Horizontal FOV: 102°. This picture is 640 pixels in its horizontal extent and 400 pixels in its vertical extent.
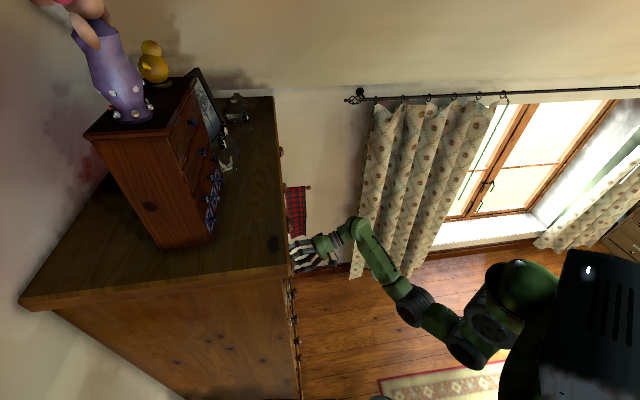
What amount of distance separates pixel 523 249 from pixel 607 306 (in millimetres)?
2810

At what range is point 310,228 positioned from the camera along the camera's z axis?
6.010 feet

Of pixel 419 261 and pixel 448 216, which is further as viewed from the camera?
pixel 448 216

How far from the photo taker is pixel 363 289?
2155 millimetres

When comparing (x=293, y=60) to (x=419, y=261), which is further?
(x=419, y=261)

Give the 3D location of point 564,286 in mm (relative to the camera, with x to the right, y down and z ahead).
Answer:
(275, 97, 293)

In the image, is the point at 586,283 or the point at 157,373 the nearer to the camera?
the point at 586,283

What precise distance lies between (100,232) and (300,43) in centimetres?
71.9

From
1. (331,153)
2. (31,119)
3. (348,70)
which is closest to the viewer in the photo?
(31,119)

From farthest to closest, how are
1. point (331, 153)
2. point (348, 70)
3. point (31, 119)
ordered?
1. point (331, 153)
2. point (348, 70)
3. point (31, 119)

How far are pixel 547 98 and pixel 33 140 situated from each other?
207.7 cm

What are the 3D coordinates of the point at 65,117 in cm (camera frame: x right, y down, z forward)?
(-57.8, -18.7, 59.1)

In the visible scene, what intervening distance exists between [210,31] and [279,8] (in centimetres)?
20.5

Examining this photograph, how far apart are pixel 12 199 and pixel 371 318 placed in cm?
200.0

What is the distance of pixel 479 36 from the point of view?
84.2 cm

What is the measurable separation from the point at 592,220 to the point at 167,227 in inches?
116.53

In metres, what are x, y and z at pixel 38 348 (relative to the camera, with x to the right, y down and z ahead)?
(-0.517, 0.273, 0.479)

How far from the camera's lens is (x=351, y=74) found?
3.520 feet

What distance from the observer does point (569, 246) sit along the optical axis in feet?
7.893

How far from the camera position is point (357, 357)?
5.853ft

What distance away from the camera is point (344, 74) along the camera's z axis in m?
1.066

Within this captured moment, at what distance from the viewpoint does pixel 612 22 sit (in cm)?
82.4

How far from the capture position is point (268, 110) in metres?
1.019
